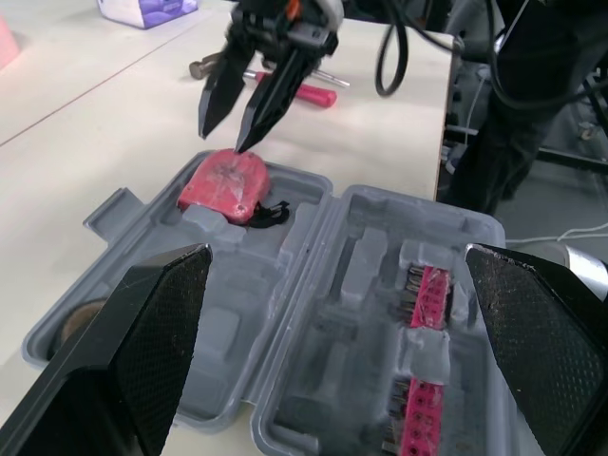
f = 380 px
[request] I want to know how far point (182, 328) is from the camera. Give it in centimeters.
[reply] 8 centimeters.
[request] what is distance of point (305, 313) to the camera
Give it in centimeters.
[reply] 22 centimeters from the camera.
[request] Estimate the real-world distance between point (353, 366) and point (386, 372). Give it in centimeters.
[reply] 2 centimeters or so.
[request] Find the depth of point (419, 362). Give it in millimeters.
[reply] Around 203 millimeters.
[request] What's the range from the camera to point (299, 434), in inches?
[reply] I'd say 7 inches.
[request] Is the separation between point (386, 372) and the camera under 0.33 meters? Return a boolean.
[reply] True
